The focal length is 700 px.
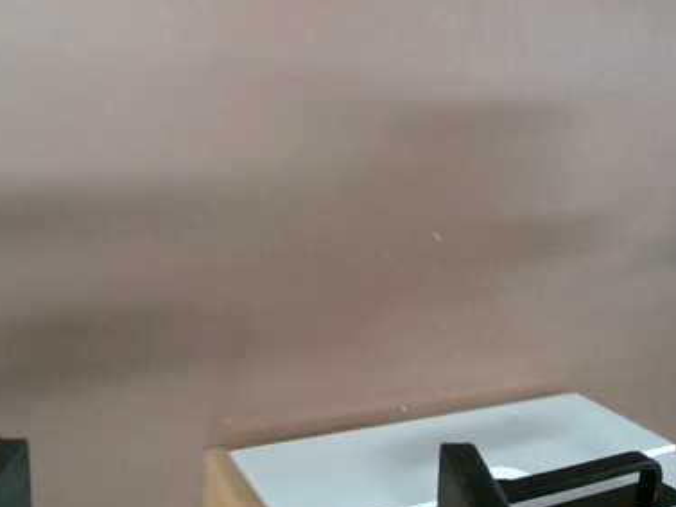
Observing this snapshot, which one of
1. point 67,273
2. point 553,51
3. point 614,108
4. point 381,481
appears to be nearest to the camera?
point 67,273

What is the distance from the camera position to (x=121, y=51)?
0.399m

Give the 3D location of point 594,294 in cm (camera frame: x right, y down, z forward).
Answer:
(23.1, 3.6, 65.5)

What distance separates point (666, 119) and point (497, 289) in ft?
0.768

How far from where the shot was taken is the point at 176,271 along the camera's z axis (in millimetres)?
450

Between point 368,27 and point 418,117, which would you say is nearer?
point 368,27

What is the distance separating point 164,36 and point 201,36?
2.4cm

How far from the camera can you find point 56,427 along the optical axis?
43.3cm

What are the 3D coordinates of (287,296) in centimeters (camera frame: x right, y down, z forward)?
(-3.6, 3.0, 49.6)

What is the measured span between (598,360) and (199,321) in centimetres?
39.8

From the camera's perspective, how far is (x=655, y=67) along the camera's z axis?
2.068 ft

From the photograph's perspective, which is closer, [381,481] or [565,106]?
[381,481]

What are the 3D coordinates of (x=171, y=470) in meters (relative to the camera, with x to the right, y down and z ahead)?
(-0.115, 0.148, 0.480)

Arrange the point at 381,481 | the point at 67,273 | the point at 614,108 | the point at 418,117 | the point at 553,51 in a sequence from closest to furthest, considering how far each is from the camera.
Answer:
the point at 67,273
the point at 381,481
the point at 418,117
the point at 553,51
the point at 614,108

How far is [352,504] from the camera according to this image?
1.430ft

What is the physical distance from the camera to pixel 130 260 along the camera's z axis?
433 mm

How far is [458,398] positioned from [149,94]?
357 mm

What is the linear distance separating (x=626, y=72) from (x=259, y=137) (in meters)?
0.351

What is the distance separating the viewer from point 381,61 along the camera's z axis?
490 millimetres

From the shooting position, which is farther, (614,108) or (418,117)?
(614,108)

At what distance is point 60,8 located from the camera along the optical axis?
37.7 cm

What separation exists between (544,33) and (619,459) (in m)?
0.321

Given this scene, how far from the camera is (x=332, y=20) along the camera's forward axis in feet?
1.522
